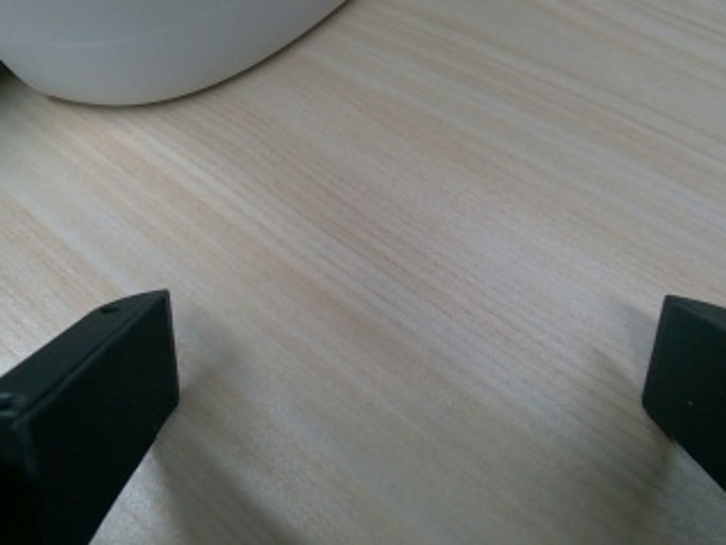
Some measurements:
Could you estimate how far point (559, 60) is from the camera? Answer in cm. Format: JSON
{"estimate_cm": 14.3}
please estimate depth for point (171, 328)
Answer in cm. Format: JSON
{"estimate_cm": 8.1}
Could you estimate how far point (436, 173) is from the camera? Answer in cm. Format: JSON
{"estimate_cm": 12.4}
Estimate depth: point (336, 446). Answer in cm. Format: JSON
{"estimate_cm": 9.5}
